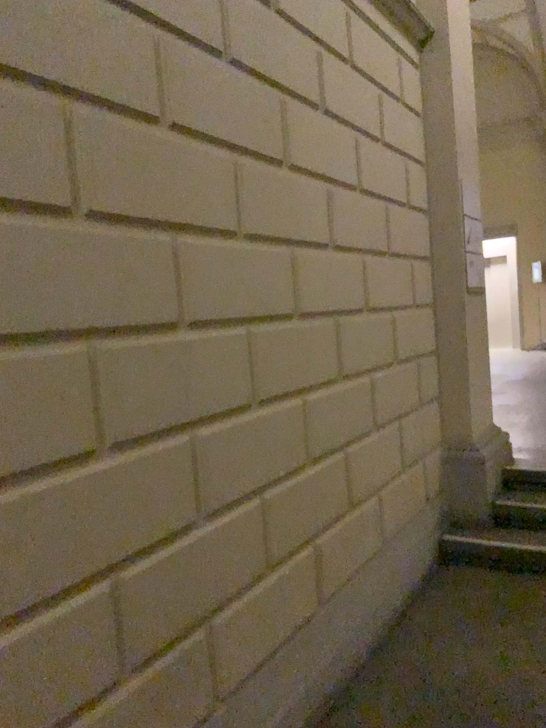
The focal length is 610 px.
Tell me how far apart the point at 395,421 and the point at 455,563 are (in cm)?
104

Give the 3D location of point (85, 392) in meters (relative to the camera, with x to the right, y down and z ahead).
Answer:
(-0.42, 0.08, 1.39)

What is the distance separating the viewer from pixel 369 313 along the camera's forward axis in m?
2.86

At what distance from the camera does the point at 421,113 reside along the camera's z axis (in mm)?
3596

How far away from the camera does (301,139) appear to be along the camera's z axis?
2344mm

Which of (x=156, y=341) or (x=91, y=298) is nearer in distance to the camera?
(x=91, y=298)

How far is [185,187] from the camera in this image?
173cm

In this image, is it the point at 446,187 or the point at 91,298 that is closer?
the point at 91,298

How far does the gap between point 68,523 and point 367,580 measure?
1.75 m

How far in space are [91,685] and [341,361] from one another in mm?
1574

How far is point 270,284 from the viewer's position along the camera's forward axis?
2113 millimetres

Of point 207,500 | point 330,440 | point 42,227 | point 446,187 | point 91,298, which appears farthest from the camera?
point 446,187

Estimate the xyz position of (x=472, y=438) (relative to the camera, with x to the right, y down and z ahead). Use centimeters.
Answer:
(128, 52, 390)

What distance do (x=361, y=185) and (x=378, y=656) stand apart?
2092mm

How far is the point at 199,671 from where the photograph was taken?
1.70 metres

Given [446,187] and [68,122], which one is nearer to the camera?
[68,122]

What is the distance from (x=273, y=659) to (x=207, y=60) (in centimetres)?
193

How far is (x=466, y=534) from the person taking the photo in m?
3.60

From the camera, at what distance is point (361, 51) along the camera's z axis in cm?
288

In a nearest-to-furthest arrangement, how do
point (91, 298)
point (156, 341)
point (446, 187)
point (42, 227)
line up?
point (42, 227)
point (91, 298)
point (156, 341)
point (446, 187)

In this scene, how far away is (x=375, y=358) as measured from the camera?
2896mm

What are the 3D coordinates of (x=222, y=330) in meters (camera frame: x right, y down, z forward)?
(-0.15, -0.08, 1.87)

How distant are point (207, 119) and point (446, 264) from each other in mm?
2202
